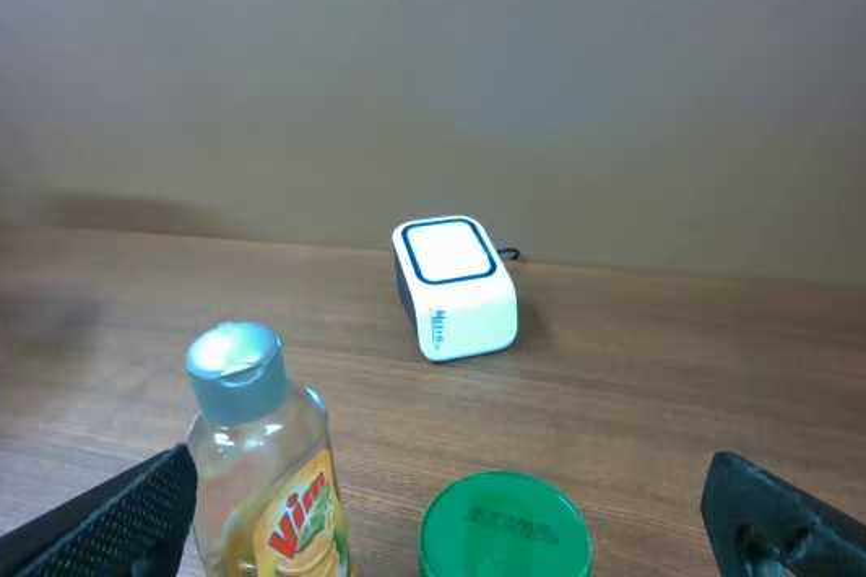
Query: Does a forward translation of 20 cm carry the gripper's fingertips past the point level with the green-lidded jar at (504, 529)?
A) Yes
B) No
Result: A
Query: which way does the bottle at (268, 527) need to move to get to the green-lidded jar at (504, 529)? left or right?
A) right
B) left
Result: A
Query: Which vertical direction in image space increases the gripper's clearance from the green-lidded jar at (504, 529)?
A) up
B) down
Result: A
